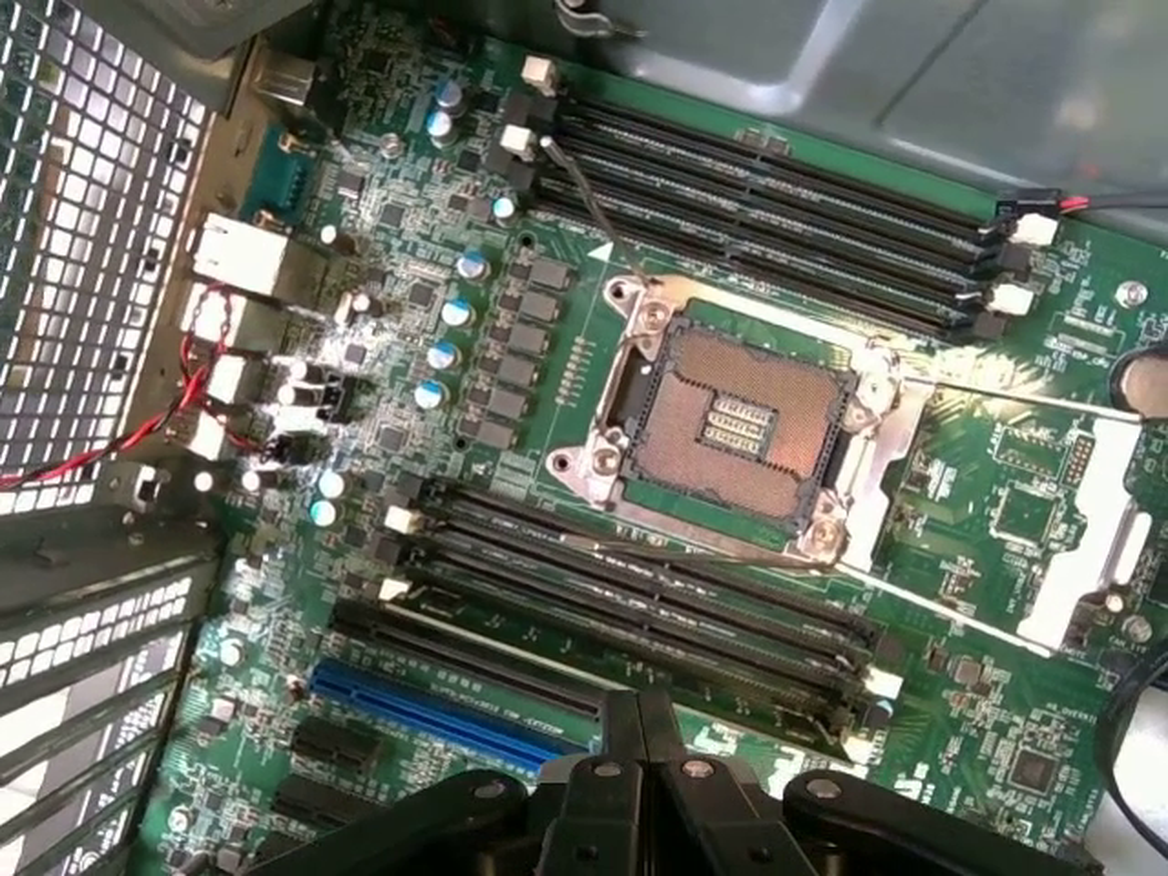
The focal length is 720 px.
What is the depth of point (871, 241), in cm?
21.3
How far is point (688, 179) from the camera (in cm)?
21.7
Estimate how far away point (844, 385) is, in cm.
21.7
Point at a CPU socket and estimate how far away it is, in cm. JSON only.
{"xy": [785, 438], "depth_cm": 21.9}
